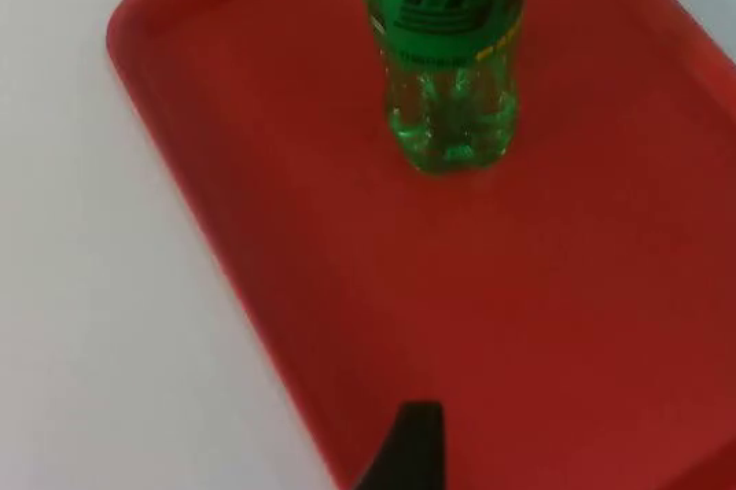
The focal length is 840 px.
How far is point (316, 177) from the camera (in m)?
0.403
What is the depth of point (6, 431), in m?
0.360
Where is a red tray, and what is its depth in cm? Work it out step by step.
Pixel: (633, 306)
Opposite edges: (297, 403), (706, 38)
Span in the image = √((706 − 297)² + (403 − 38)²) = 548 px
Real span ≈ 26.0 cm
Distance from the camera = focal length × real span ÷ span in the image = 840 × 26.0 ÷ 548 = 39.9 cm
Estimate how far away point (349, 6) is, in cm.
44.5
